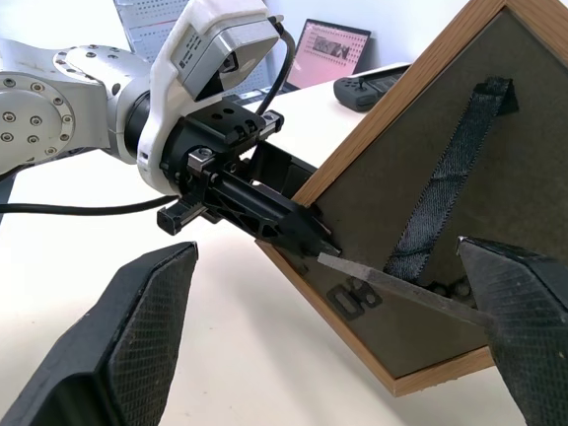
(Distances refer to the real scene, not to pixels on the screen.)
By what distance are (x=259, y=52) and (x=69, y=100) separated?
108mm

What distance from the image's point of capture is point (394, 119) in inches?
5.89

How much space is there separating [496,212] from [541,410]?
0.08 meters

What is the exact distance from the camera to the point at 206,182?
6.84 inches

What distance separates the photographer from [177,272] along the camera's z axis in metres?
0.09

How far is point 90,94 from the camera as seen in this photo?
203 millimetres

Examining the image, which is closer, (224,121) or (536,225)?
(536,225)

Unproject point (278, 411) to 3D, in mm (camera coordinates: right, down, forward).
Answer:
(-3, 125, 241)

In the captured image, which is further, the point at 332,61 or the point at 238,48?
the point at 332,61

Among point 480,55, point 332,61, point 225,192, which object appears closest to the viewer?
point 480,55

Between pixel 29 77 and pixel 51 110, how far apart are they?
18 mm

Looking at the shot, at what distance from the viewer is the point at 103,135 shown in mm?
219

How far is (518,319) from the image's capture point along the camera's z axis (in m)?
0.07

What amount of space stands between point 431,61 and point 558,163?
0.05 metres

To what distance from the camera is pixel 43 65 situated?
0.20 m

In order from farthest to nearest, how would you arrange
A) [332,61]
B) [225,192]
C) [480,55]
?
[332,61] > [225,192] > [480,55]

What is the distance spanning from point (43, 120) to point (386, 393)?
9.79 inches

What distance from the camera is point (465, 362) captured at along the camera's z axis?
168 mm

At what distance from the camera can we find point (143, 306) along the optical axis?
0.223 feet

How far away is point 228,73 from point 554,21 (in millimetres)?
113

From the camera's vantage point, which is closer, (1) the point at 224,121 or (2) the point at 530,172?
(2) the point at 530,172

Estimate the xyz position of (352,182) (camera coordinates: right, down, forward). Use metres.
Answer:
(0.031, -0.013, 0.173)

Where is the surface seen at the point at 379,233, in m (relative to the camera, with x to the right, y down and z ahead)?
(0.042, 0.009, 0.172)
